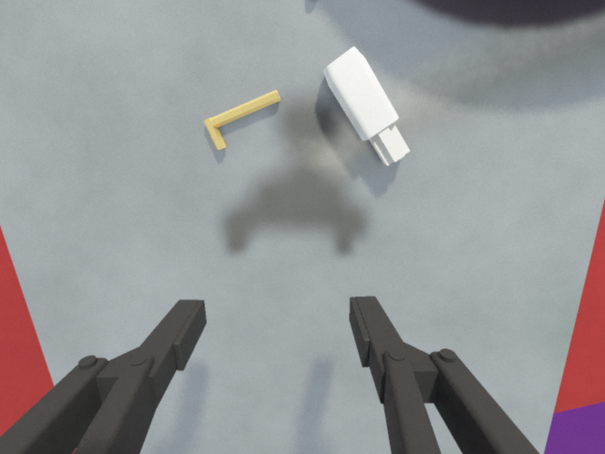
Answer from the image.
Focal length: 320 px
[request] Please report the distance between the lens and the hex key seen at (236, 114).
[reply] About 5.7in from the camera.
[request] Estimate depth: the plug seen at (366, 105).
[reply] Looks like 5.3in.
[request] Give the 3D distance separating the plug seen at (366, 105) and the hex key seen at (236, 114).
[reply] The distance is about 2.3in.
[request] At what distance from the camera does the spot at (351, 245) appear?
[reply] Somewhere near 6.6in.
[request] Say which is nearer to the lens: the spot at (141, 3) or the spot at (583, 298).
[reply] I'd say the spot at (141, 3).
